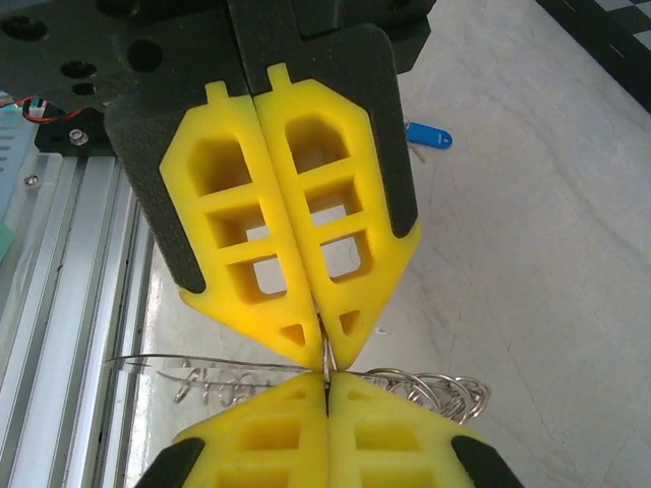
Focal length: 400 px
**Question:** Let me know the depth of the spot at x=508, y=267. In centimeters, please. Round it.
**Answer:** 31 centimeters

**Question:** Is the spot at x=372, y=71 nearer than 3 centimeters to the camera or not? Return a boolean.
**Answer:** false

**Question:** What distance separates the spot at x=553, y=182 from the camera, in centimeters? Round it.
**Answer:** 36 centimeters

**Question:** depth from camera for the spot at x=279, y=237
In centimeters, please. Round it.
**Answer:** 8 centimeters

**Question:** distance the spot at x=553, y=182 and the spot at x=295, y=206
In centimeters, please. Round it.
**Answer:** 36 centimeters

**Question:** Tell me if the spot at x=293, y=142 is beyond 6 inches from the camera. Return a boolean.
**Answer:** false

